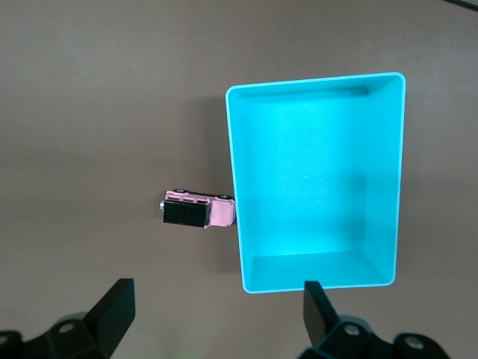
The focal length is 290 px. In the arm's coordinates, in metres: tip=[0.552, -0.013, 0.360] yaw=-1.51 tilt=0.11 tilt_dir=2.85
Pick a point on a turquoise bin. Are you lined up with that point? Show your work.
Turquoise bin: pixel (237, 187)
Going straight down, the gripper lands at: (238, 178)
Error right in the picture: about -0.002 m
Error up in the picture: about -0.012 m
Picture right, in the arm's axes = (cos(yaw), sin(yaw)) = (cos(-1.51), sin(-1.51)) = (0.061, -0.998)
Picture up, in the arm's axes = (-sin(yaw), cos(yaw)) = (0.998, 0.061)
Move = error right * picture right + error up * picture up = -0.002 * (0.061, -0.998) + (-0.012) * (0.998, 0.061) = (-0.012, 0.001) m
Target = tip + move = (0.552, -0.013) + (-0.012, 0.001) = (0.540, -0.012) m
Distance to move = sqrt((-0.012)^2 + 0.001^2) = 0.012 m
Lined up (within 0.02 m)? 0.012 < 0.02, so yes
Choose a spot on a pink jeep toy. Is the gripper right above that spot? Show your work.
Pink jeep toy: pixel (198, 211)
Going straight down, the gripper lands at: (238, 178)
Error right in the picture: about -0.071 m
Error up in the picture: about -0.064 m
Picture right, in the arm's axes = (cos(yaw), sin(yaw)) = (cos(-1.51), sin(-1.51)) = (0.061, -0.998)
Picture up, in the arm's axes = (-sin(yaw), cos(yaw)) = (0.998, 0.061)
Move = error right * picture right + error up * picture up = -0.071 * (0.061, -0.998) + (-0.064) * (0.998, 0.061) = (-0.068, 0.067) m
Target = tip + move = (0.552, -0.013) + (-0.068, 0.067) = (0.484, 0.054) m
Distance to move = sqrt((-0.068)^2 + 0.067^2) = 0.095 m
Lined up (within 0.02 m)? 0.095 >= 0.02, so no
